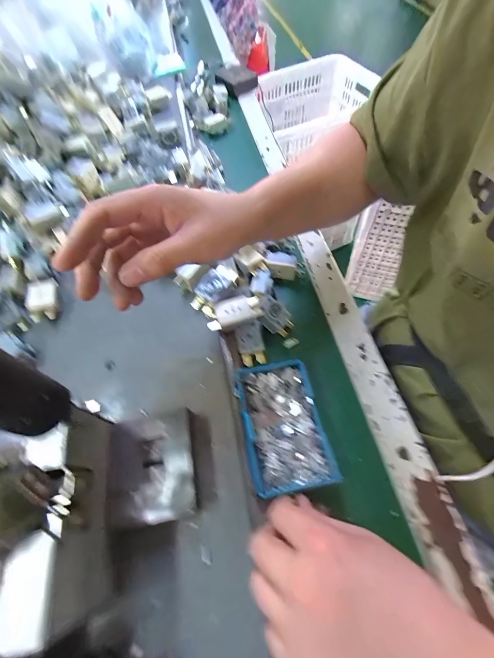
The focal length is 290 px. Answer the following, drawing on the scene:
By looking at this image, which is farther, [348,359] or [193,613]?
[348,359]

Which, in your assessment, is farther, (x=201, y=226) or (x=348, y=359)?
(x=348, y=359)

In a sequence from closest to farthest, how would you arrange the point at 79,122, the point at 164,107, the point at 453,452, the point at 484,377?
1. the point at 484,377
2. the point at 453,452
3. the point at 79,122
4. the point at 164,107

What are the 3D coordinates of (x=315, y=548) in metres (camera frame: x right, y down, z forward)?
(0.041, 0.132, 0.173)

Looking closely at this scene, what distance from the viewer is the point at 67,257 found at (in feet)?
0.567

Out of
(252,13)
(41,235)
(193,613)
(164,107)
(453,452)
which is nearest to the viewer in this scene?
(193,613)

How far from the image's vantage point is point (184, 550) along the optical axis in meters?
0.224

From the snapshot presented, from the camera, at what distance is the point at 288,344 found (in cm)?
33.9

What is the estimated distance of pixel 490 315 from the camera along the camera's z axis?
21.9 centimetres

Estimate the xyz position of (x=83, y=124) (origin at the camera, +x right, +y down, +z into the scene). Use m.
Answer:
(-0.248, -0.312, 0.441)

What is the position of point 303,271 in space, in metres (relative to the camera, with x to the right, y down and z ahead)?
(0.073, -0.075, 0.379)

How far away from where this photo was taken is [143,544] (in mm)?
223

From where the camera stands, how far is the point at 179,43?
89.0 cm

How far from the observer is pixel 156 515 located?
21.6 centimetres

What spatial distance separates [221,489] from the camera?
0.790 feet

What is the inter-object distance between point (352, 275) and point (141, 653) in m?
1.081

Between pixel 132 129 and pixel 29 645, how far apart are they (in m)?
0.608

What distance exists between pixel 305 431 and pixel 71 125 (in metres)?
0.533

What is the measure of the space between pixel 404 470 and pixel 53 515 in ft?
0.906

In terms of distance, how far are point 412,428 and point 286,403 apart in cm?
12.2

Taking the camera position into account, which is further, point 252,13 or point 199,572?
point 252,13

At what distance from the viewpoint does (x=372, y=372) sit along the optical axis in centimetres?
31.3

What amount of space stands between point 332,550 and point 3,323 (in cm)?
38.6
